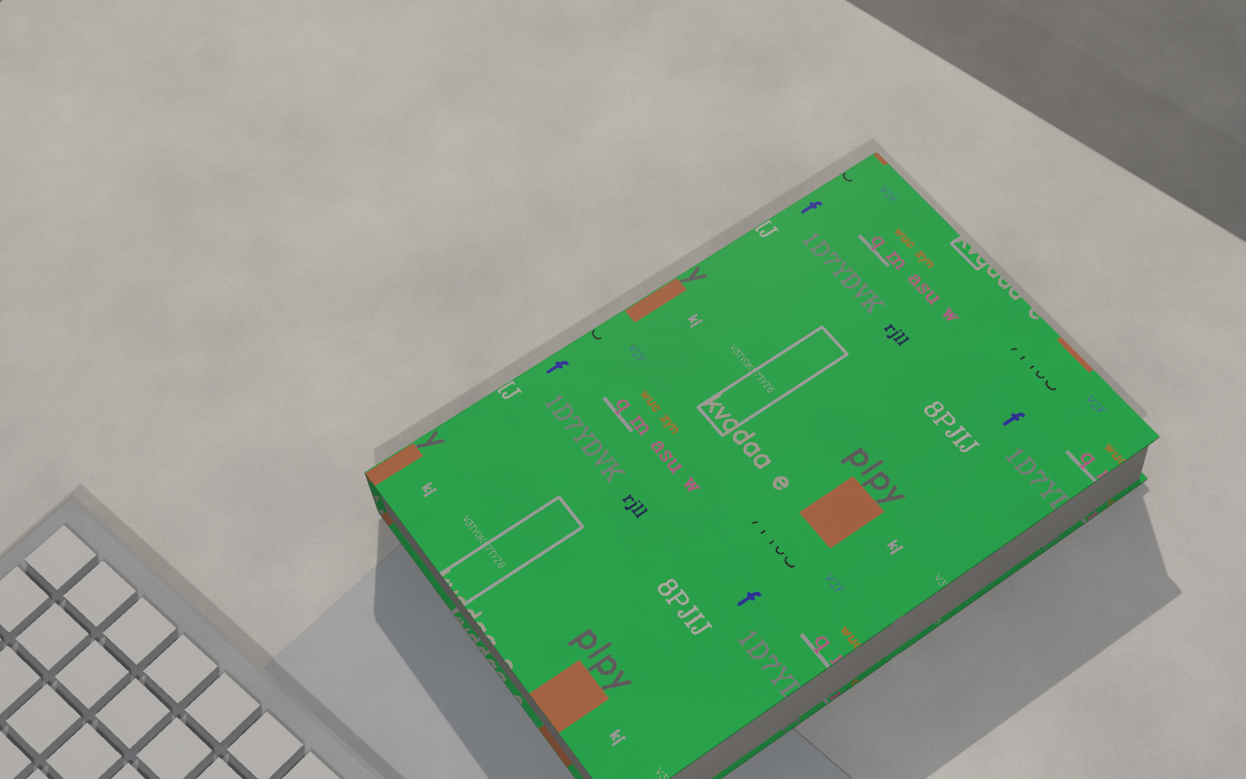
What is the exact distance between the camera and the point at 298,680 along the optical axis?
66.9 cm

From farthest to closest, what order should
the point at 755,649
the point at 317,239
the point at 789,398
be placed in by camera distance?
the point at 317,239, the point at 789,398, the point at 755,649

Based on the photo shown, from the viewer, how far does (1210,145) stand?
5.548 ft

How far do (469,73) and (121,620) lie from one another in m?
0.24

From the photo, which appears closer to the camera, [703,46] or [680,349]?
[680,349]

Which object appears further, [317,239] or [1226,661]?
[317,239]

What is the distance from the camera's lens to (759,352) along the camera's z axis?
687 mm

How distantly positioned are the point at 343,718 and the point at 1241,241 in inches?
13.17

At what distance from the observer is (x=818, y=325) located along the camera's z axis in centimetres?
69.0

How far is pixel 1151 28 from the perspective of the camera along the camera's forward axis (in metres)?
1.75

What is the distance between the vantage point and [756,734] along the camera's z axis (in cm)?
63.9

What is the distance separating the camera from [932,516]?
0.65 meters

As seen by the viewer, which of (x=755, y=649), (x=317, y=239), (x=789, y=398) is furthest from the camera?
(x=317, y=239)

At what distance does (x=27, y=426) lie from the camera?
2.378 ft

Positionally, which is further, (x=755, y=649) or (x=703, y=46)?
(x=703, y=46)

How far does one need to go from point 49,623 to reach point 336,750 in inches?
3.94

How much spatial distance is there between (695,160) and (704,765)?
0.23 m

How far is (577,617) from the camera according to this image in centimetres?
64.3

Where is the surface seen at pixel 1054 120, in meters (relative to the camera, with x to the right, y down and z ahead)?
(0.338, -0.211, 1.714)

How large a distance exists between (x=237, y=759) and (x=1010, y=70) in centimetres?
123.5

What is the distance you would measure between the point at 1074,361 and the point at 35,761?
0.34 m

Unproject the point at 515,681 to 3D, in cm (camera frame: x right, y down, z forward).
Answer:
(-3.2, 8.8, 65.6)

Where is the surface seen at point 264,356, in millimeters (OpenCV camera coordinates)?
(-120, -11, 733)
